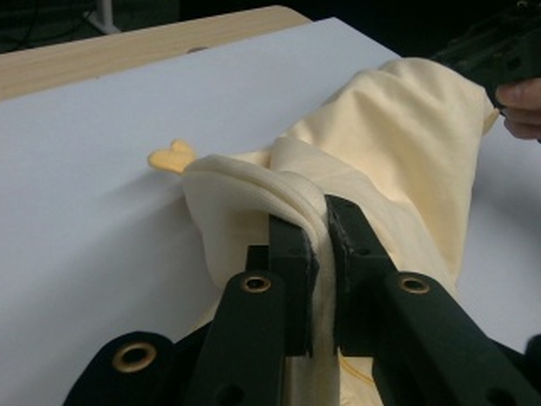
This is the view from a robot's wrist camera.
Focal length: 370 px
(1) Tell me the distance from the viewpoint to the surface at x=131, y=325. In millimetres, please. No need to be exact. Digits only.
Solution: 195
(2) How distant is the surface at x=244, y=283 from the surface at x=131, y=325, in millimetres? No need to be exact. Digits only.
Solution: 148
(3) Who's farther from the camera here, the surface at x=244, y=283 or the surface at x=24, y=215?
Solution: surface at x=24, y=215
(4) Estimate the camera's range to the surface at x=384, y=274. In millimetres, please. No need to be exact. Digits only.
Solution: 78
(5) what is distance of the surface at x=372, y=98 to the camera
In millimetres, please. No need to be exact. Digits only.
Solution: 194
